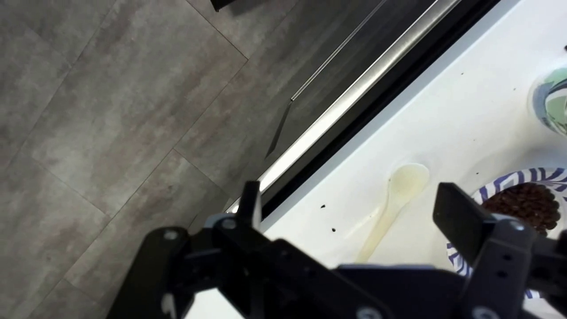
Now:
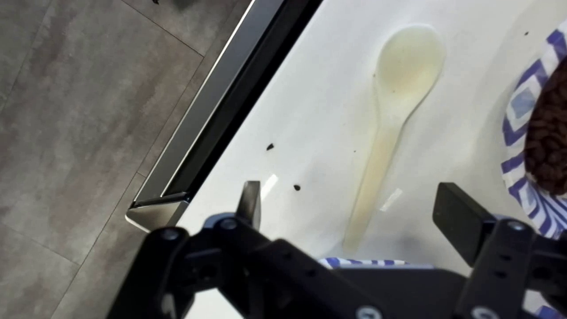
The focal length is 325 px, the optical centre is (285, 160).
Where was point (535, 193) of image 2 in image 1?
[464, 260]
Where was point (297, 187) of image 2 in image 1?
[333, 229]
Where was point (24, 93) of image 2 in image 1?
[87, 65]
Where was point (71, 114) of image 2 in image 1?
[125, 89]
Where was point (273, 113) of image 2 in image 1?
[328, 189]
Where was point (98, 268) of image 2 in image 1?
[126, 223]
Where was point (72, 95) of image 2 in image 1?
[128, 73]
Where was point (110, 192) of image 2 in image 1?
[147, 161]
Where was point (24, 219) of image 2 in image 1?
[69, 172]
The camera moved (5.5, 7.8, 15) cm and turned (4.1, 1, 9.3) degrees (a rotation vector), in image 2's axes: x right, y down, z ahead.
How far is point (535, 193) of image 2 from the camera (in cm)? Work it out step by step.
Match in image 1: (464, 260)
Lens distortion: small
Without the rotation = (464, 260) rotated by (-4.1, -1, -9.3) degrees = (476, 254)
Shift in y = 254 - 193 = 61 px
Pixels from centre = 254 - 160 = 94 px
Depth = (focal length * move down - pixels from centre * move ahead) / shift = (325 * 7.8 - 94 * 15) / 61 = (2535 - 1410) / 61 = 1125 / 61 = 18.4 cm
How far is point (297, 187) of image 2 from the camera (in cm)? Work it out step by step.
Match in image 1: (333, 229)
Lens distortion: small
Without the rotation = (333, 229) rotated by (-4.1, -1, -9.3) degrees = (341, 245)
Shift in y = 245 - 187 = 58 px
Pixels from centre = 245 - 160 = 85 px
Depth = (focal length * move down - pixels from centre * move ahead) / shift = (325 * 7.8 - 85 * 15) / 58 = (2535 - 1275) / 58 = 1260 / 58 = 21.7 cm
